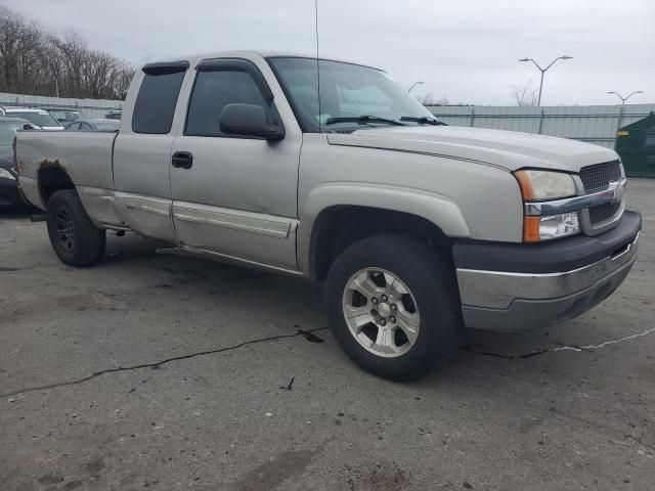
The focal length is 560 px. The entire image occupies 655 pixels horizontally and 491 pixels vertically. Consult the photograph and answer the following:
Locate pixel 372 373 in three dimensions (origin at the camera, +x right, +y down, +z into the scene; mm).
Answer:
(270, 779, 3422)

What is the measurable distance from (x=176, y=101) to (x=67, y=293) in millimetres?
1984

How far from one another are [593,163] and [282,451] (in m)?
2.29

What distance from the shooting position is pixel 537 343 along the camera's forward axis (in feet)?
13.2

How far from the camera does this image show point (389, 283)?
324 centimetres

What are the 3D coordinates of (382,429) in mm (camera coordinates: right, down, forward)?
(277, 931, 2859)

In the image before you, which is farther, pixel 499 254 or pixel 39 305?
pixel 39 305

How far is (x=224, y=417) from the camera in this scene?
2.94 meters

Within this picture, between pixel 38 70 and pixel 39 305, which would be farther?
pixel 38 70

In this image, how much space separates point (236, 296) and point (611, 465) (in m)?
3.26

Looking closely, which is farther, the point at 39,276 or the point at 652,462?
the point at 39,276

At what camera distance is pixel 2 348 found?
3.76m

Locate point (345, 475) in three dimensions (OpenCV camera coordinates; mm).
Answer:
(79, 1015, 2494)

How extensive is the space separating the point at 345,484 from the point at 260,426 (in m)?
0.62

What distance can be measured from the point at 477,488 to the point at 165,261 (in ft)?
15.1

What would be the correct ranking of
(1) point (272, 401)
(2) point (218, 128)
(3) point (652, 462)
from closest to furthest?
(3) point (652, 462) < (1) point (272, 401) < (2) point (218, 128)

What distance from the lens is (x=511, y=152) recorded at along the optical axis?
2924 mm

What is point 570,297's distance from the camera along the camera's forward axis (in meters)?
2.83

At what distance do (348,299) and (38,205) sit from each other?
4.31m

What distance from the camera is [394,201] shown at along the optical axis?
3066 millimetres

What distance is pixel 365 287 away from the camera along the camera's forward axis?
3346 mm

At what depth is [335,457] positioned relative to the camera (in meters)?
2.62

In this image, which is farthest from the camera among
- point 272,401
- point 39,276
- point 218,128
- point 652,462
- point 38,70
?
point 38,70
